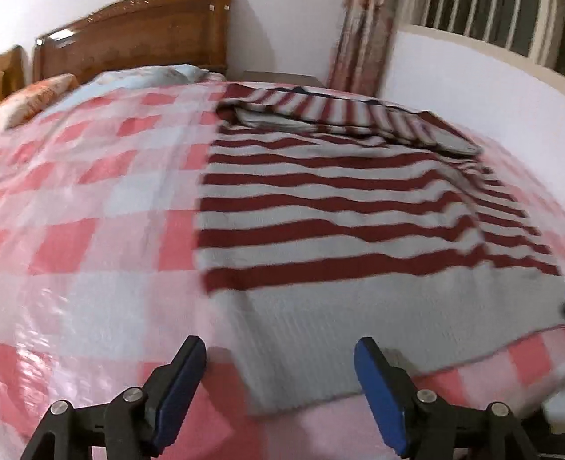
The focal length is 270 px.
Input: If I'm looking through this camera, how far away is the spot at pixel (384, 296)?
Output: Approximately 15.1 centimetres.
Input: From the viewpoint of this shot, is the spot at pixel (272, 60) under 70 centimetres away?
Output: No.
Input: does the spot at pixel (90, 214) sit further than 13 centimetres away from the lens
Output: Yes.
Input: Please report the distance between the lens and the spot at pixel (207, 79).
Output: Approximately 132.4 centimetres.
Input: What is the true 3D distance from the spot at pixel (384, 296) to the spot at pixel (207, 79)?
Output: Approximately 154.3 centimetres.
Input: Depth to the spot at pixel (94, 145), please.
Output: Approximately 28.0 centimetres.
